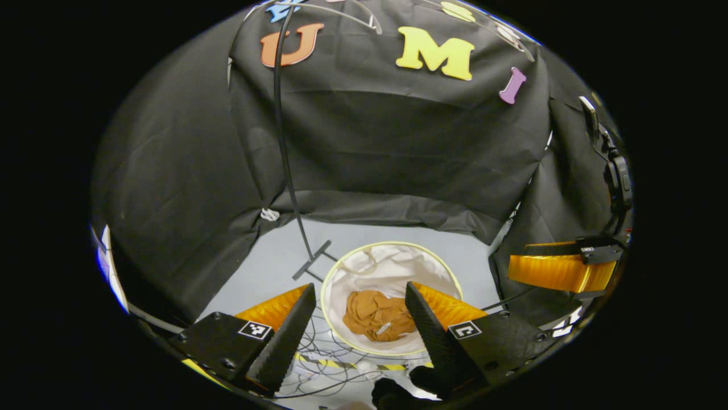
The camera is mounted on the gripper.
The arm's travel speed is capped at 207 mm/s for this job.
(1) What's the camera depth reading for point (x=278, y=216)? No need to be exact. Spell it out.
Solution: One hundred five centimetres.
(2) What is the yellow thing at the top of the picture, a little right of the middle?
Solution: A letter M
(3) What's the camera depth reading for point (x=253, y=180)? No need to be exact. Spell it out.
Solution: Eighty-two centimetres.
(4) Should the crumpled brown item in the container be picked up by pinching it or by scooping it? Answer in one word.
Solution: Pinching
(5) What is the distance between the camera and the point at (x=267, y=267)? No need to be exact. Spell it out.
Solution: Eighty-five centimetres.
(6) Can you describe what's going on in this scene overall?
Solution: A gripper with two dark and orange fingers is reaching toward a round, pale container with a crumpled brown item inside. Behind it is a pale grey surface surrounded by black fabric, with colourful letters fixed near the top. Thin dark cables lie around the container, and another orange-fingered gripper is visible at the right.
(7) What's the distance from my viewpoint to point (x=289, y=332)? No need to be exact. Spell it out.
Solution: Eight centimetres.
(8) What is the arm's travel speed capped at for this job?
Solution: The arm's travel speed is capped at 207 mm/s.
